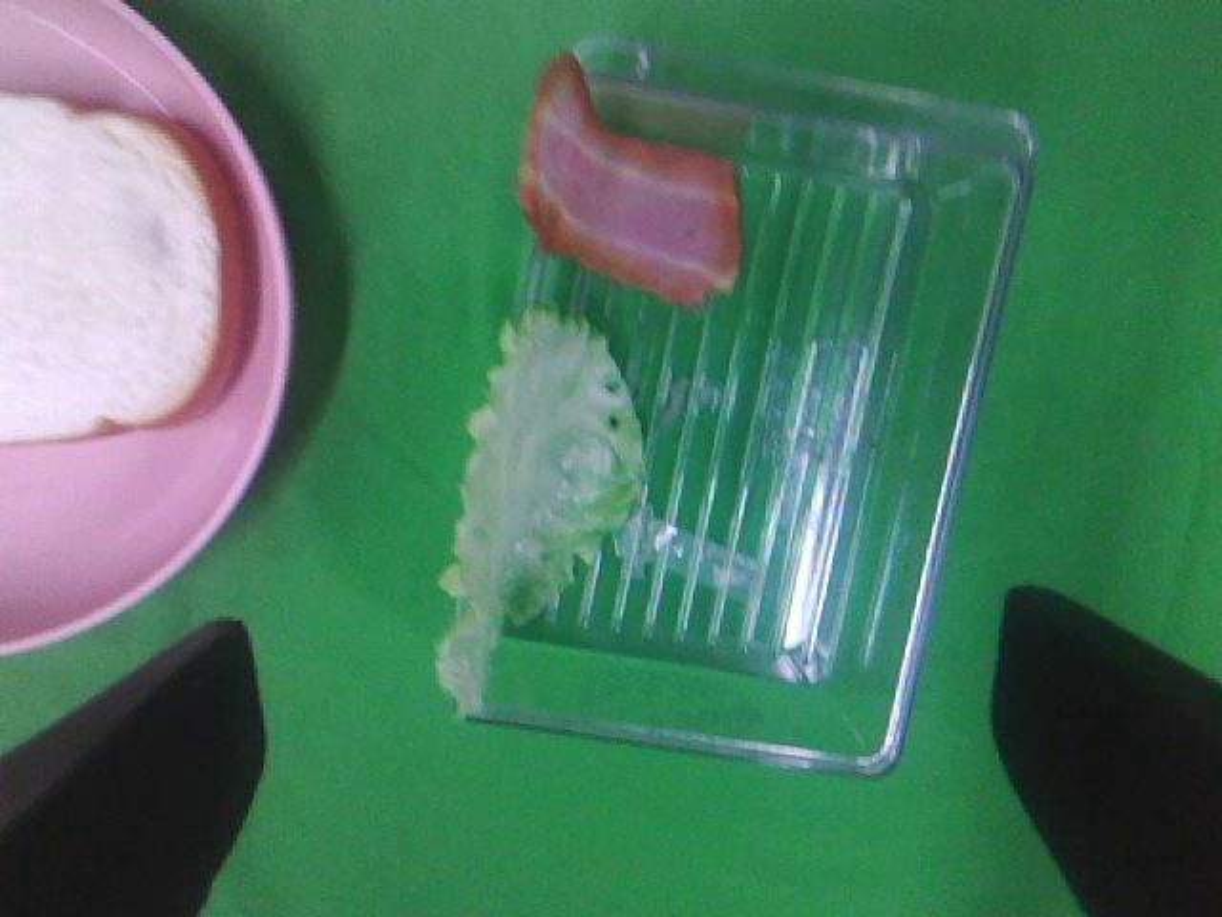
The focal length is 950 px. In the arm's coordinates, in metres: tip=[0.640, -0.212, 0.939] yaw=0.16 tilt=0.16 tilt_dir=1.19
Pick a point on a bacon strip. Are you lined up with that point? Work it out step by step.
Bacon strip: pixel (642, 211)
Where the gripper would land: (553, 404)
Error right in the picture ≈ 0.029 m
Error up in the picture ≈ 0.055 m
Picture right, in the arm's axes = (cos(yaw), sin(yaw)) = (cos(0.16), sin(0.16)) = (0.987, 0.159)
Picture up, in the arm's axes = (-sin(yaw), cos(yaw)) = (-0.159, 0.987)
Move = error right * picture right + error up * picture up = 0.029 * (0.987, 0.159) + 0.055 * (-0.159, 0.987) = (0.020, 0.059) m
Goal = tip + move = (0.640, -0.212) + (0.020, 0.059) = (0.660, -0.153) m
Distance to move = sqrt(0.020^2 + 0.059^2) = 0.062 m
Lined up (within 0.02 m)? 0.062 >= 0.02, so no
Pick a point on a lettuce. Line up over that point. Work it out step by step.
Lettuce: pixel (554, 482)
Where the gripper would land: (553, 404)
Error right in the picture ≈ 0.000 m
Error up in the picture ≈ -0.029 m
Picture right, in the arm's axes = (cos(yaw), sin(yaw)) = (cos(0.16), sin(0.16)) = (0.987, 0.159)
Picture up, in the arm's axes = (-sin(yaw), cos(yaw)) = (-0.159, 0.987)
Move = error right * picture right + error up * picture up = 0.000 * (0.987, 0.159) + (-0.029) * (-0.159, 0.987) = (0.005, -0.029) m
Goal = tip + move = (0.640, -0.212) + (0.005, -0.029) = (0.645, -0.241) m
Distance to move = sqrt(0.005^2 + (-0.029)^2) = 0.029 m
Lined up already (within 0.02 m)? 0.029 >= 0.02, so no
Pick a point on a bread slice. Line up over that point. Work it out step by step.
Bread slice: pixel (111, 285)
Where the gripper would land: (553, 404)
Error right in the picture ≈ -0.124 m
Error up in the picture ≈ 0.032 m
Picture right, in the arm's axes = (cos(yaw), sin(yaw)) = (cos(0.16), sin(0.16)) = (0.987, 0.159)
Picture up, in the arm's axes = (-sin(yaw), cos(yaw)) = (-0.159, 0.987)
Move = error right * picture right + error up * picture up = -0.124 * (0.987, 0.159) + 0.032 * (-0.159, 0.987) = (-0.127, 0.012) m
Goal = tip + move = (0.640, -0.212) + (-0.127, 0.012) = (0.513, -0.200) m
Distance to move = sqrt((-0.127)^2 + 0.012^2) = 0.128 m
Lined up already (within 0.02 m)? 0.128 >= 0.02, so no
